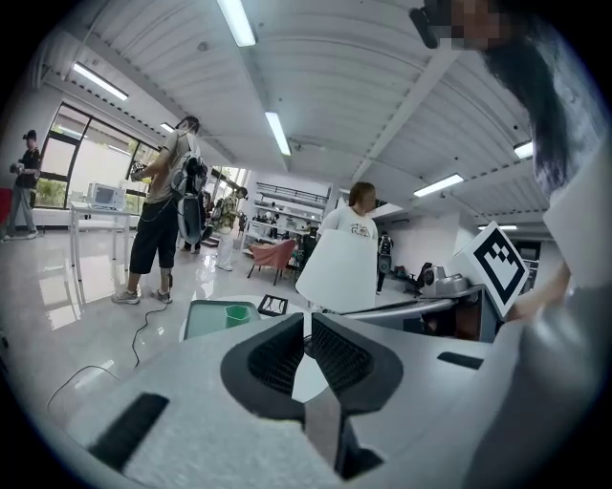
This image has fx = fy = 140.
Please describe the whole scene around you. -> You are in a large, bright room with a white ribbed ceiling, strip lights and a shiny pale floor. Several people are standing about, one of them wearing a backpack, and there are big windows on the left and shelves at the back. Close to you are your dark ribbed gripper fingers, a tray and a black-and-white square marker.
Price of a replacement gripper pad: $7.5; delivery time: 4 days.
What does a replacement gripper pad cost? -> A replacement gripper pad costs $7.5.
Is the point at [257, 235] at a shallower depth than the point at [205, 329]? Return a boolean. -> false
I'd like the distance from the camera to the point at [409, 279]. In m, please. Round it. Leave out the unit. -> 4.3
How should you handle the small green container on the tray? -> Grip it gently and keep it upright.
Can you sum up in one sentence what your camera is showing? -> A wide-angle view from a gripper shows a bright indoor workspace with several people standing around and a white lampshade-like object just beyond the jaws.
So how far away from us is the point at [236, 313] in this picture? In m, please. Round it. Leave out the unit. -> 0.3
